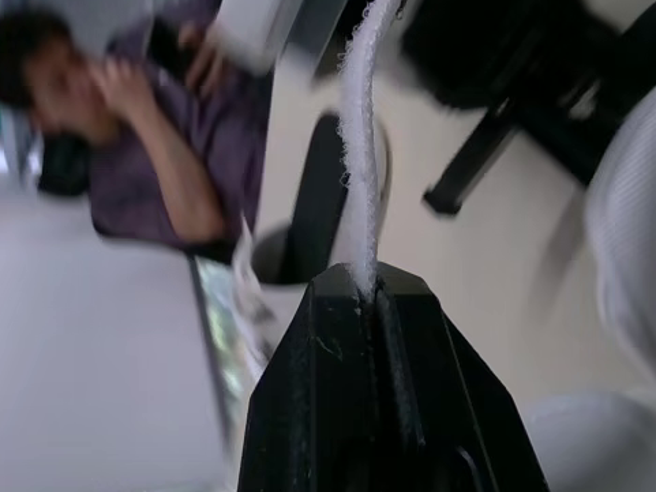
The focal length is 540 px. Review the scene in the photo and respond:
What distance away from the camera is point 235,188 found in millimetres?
1003

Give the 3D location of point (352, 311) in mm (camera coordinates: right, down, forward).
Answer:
(3, 9, 73)

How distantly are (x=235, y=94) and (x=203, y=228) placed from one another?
24.7 cm

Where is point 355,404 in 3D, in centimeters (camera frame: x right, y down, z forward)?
(0.3, 1.8, 6.1)

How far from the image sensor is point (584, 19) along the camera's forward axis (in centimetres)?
15.8

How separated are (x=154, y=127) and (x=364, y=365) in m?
0.938

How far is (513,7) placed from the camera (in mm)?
151

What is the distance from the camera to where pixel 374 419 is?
0.199 ft

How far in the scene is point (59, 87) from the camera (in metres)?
0.913

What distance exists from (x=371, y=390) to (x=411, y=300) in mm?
15

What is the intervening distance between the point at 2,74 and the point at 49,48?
9.0cm

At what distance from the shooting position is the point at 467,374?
0.216ft

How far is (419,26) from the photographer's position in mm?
154

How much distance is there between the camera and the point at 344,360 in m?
0.066

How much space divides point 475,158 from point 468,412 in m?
0.141

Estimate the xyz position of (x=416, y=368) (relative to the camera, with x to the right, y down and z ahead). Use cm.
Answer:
(1.0, 1.5, 6.4)

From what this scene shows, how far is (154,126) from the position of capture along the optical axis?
3.033 ft

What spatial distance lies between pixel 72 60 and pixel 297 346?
3.311 feet
